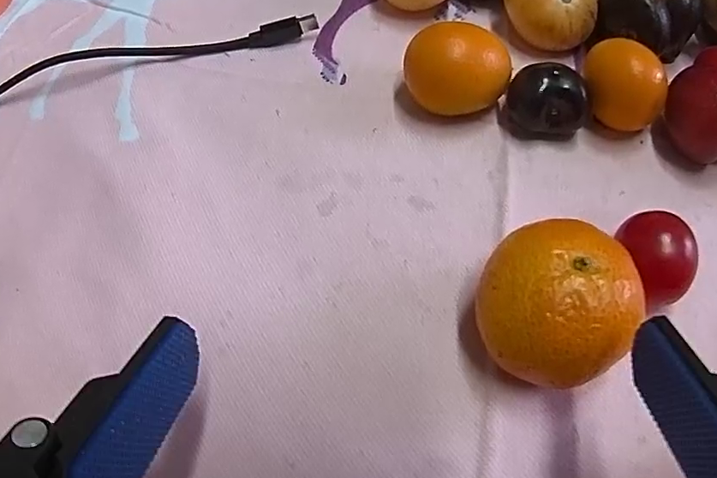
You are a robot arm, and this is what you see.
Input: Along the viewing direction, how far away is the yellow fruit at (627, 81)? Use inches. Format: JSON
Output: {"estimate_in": 7.3}
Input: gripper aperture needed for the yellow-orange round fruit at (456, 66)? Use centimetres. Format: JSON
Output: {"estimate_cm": 4.0}
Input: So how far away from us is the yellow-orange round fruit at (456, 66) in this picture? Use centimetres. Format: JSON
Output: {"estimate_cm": 18.4}
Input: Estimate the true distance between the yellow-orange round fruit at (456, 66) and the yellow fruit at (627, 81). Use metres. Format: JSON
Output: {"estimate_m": 0.066}
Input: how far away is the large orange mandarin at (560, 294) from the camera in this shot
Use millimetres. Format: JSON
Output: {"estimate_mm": 123}
